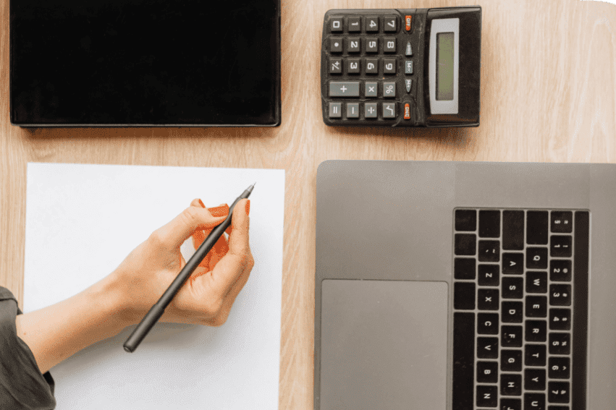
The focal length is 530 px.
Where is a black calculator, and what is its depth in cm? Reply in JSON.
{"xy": [402, 66], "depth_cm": 41.1}
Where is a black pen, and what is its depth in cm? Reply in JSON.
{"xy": [180, 278], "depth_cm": 41.0}
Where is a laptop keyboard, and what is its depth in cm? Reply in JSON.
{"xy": [520, 312], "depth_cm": 40.7}
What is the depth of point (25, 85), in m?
0.42
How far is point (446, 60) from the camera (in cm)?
40.9
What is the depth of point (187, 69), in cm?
41.7
